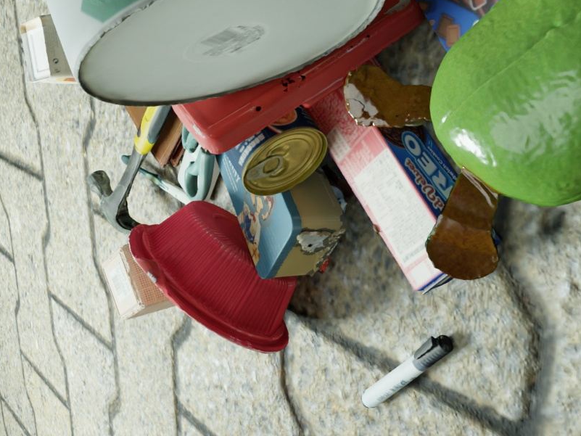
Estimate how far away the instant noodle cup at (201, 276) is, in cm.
66.4
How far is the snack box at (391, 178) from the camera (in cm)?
53.0
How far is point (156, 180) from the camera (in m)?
0.868
